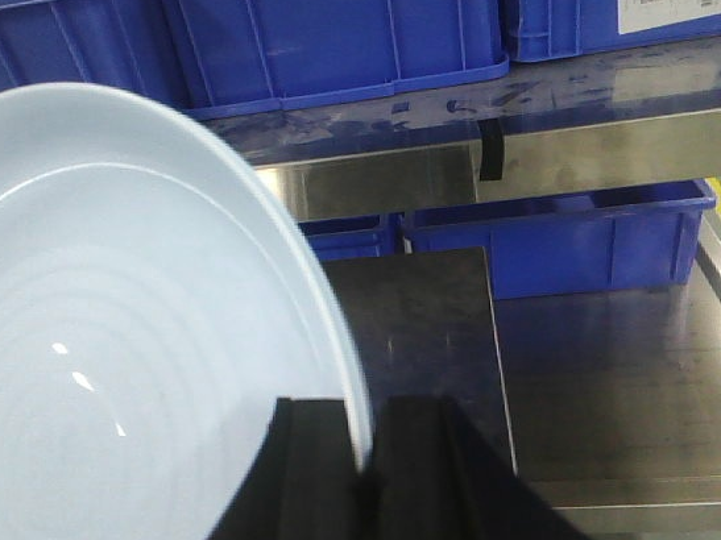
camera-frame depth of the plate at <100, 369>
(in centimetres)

about 16.0 cm

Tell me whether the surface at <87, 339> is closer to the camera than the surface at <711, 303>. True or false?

true

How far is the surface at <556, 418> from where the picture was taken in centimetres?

about 95.8 cm

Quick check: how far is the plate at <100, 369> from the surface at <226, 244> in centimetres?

about 4.5 cm

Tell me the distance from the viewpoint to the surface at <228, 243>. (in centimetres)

about 14.8 cm

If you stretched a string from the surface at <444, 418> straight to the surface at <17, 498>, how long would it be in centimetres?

about 11.6 cm

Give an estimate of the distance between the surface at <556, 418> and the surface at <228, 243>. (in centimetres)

about 89.6 cm

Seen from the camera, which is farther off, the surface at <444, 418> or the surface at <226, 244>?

the surface at <226, 244>

